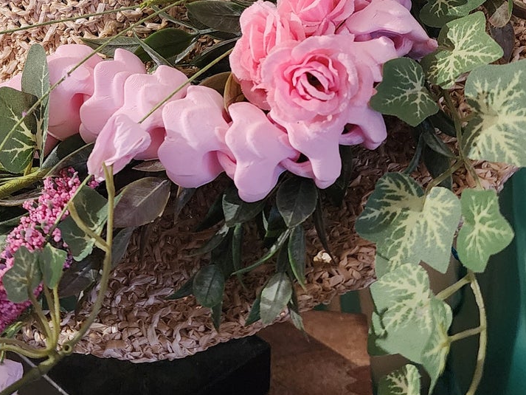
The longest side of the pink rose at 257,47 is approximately 1.8 inches.
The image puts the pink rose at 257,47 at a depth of 23.4 inches.
